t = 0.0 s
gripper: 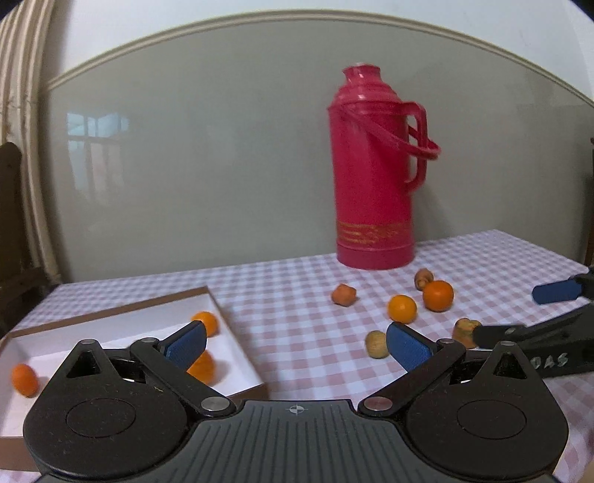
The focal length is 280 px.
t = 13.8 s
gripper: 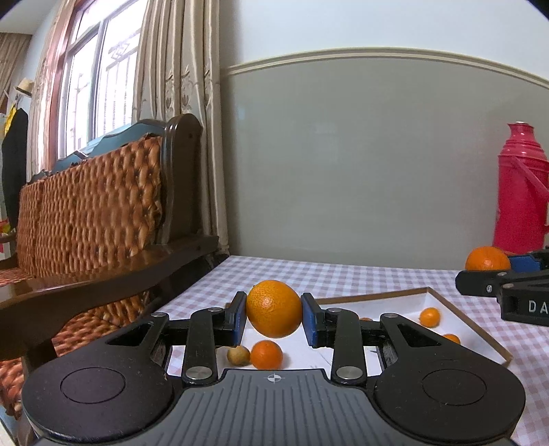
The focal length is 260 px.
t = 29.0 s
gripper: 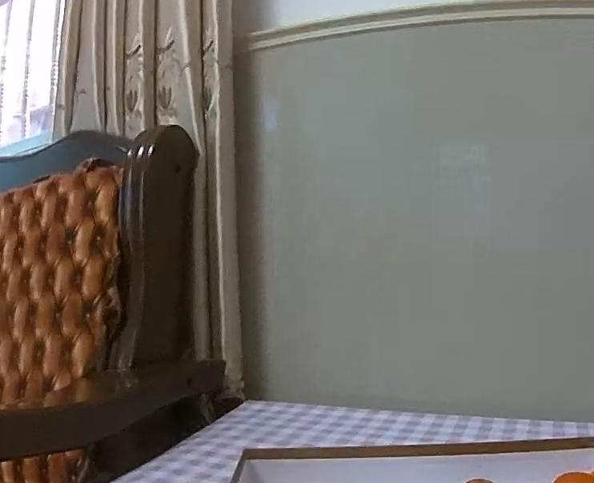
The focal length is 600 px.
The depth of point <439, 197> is 76 centimeters.
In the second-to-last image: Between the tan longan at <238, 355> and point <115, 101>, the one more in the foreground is the tan longan at <238, 355>.
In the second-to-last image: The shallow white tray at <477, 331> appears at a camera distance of 23 centimeters.
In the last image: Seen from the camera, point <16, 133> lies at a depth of 144 centimeters.
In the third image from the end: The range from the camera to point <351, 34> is 45 centimeters.
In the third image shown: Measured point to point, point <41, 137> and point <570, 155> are 112 centimeters apart.
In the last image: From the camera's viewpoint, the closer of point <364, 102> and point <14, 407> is point <14, 407>.
